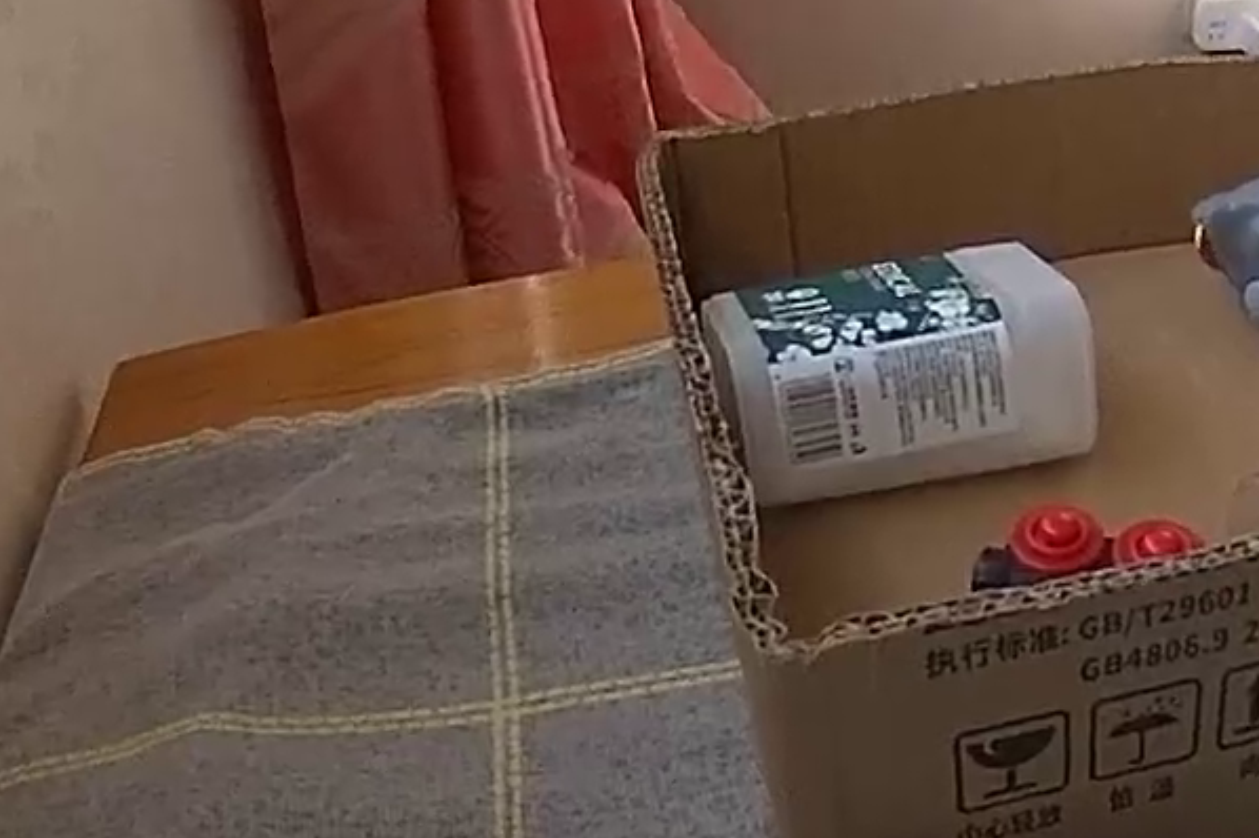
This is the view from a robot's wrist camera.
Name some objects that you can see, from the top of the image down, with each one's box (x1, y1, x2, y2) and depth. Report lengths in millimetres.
1. white bottle: [701, 242, 1097, 505], 349 mm
2. red toy car: [968, 503, 1204, 592], 313 mm

